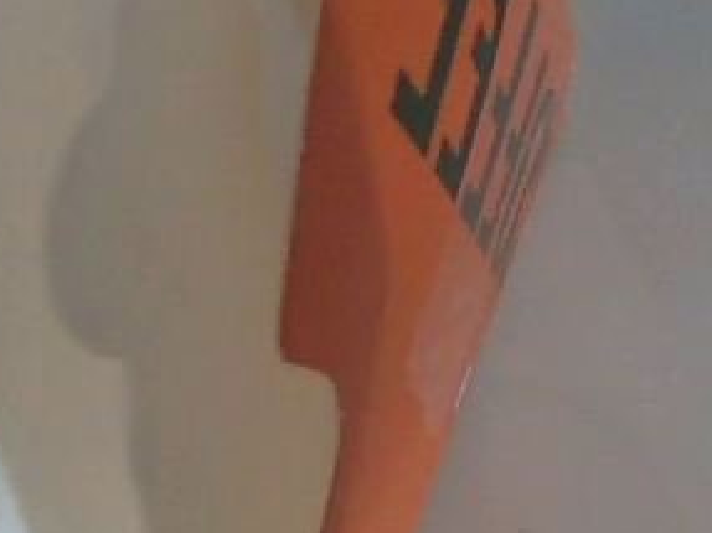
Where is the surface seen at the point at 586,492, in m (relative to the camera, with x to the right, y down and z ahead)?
(0.039, 0.039, 0.171)

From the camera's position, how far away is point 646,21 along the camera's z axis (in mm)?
183

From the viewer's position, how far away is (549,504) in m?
0.170

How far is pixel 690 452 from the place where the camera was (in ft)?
0.562

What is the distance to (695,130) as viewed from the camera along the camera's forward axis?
180mm

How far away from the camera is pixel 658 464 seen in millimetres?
171

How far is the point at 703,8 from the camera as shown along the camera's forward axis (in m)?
0.183

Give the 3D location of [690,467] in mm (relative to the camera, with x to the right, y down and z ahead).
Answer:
(55, 34, 171)

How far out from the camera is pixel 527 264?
17.7 cm

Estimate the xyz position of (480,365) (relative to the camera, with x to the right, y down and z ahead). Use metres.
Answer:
(0.021, 0.018, 0.174)

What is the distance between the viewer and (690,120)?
7.10 inches

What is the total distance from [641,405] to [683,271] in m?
0.024

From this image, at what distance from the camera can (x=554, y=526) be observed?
0.170 metres
